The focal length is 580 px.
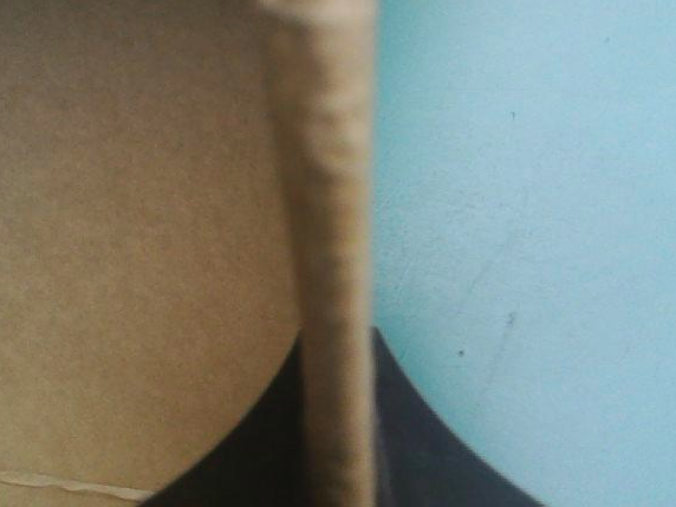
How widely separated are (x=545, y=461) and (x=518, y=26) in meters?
0.302

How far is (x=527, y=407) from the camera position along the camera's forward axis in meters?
0.362

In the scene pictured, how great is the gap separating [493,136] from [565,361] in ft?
0.519

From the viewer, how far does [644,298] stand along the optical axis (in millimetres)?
367

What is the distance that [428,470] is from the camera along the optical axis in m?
0.073

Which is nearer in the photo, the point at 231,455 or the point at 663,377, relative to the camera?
the point at 231,455

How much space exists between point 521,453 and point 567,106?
23.3 cm

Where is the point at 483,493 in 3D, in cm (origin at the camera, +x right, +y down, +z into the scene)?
(1.6, 2.7, 6.8)

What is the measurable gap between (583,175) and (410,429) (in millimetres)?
355

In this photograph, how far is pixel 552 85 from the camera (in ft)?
1.363

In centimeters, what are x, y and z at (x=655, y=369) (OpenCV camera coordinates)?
(18.8, 6.8, 35.6)

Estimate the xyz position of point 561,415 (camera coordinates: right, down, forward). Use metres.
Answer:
(0.133, 0.096, 0.358)

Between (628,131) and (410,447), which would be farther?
(628,131)

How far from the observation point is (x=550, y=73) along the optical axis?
0.418 meters

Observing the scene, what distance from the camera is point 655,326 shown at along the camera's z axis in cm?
36.2

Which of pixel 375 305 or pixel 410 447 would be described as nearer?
pixel 410 447

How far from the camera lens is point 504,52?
429mm

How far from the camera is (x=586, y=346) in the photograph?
14.40 inches

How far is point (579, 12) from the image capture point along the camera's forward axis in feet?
1.404

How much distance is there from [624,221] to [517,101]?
0.364ft

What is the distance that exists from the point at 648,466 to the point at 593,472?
1.18 inches
